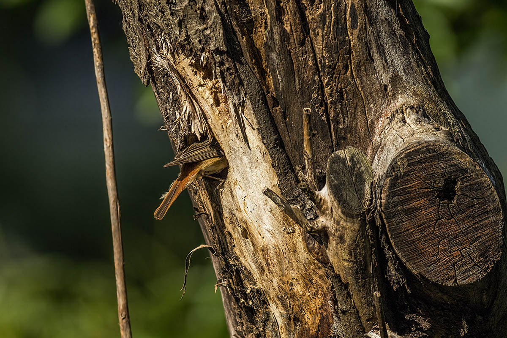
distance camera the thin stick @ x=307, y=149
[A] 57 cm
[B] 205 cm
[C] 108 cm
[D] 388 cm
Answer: A
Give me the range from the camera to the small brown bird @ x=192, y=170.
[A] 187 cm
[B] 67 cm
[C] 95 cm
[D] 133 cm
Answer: B
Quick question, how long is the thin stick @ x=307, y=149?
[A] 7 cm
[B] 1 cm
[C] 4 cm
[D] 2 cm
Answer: A
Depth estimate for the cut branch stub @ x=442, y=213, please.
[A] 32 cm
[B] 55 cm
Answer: B
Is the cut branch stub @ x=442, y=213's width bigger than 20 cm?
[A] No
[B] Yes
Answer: A
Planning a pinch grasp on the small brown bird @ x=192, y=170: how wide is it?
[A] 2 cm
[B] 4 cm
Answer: B
